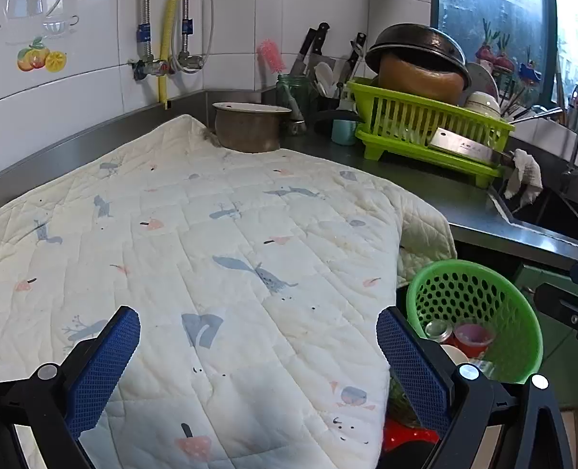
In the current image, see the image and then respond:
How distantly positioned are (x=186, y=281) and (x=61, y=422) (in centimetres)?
27.0

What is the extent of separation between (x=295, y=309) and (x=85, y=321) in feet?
0.71

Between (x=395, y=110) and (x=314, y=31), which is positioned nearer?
(x=395, y=110)

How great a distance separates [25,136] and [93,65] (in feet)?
0.62

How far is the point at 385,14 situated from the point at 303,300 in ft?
2.91

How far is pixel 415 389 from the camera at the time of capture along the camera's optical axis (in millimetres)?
80

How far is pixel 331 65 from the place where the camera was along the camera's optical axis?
83.3cm

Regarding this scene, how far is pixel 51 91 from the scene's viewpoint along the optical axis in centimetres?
31.9

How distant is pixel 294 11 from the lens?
75.2cm

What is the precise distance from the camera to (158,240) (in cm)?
35.8

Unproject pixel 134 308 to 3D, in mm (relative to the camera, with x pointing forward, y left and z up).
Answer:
(263, 154, -77)

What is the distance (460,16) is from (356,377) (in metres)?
1.10

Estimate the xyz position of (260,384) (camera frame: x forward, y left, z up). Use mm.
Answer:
(217, 21, -122)

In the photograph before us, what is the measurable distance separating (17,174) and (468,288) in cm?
79.2

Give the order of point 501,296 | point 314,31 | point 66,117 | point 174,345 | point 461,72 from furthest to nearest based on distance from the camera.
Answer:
1. point 314,31
2. point 461,72
3. point 501,296
4. point 66,117
5. point 174,345

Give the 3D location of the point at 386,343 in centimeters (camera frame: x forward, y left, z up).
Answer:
(10.6, -3.9, -4.2)

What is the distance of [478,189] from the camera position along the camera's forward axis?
2.022 feet

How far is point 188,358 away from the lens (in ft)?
0.75

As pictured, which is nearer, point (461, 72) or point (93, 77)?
point (93, 77)

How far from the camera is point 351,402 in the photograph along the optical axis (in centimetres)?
20.8

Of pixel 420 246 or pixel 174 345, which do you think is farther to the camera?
pixel 420 246

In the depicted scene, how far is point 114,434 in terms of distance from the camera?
0.15 m

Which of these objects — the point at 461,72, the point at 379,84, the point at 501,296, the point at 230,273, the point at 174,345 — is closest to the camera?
the point at 174,345
